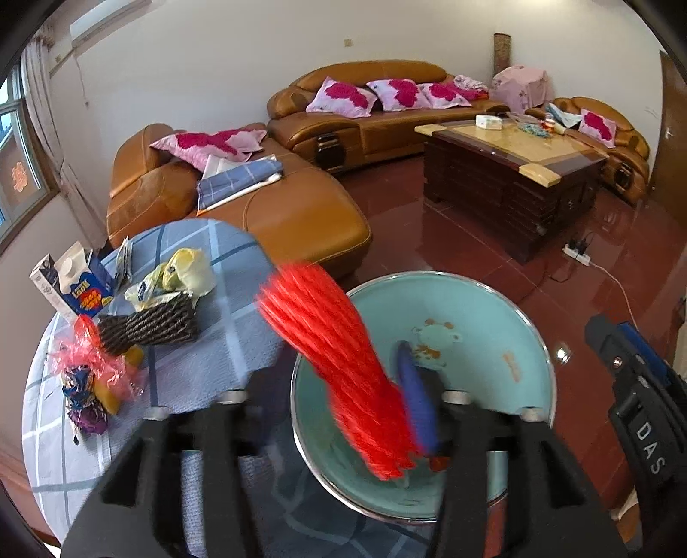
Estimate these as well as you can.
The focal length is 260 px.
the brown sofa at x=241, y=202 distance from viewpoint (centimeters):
90.0
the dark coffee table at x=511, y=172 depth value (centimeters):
84.6
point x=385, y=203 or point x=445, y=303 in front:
point x=445, y=303
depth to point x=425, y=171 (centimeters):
136.1
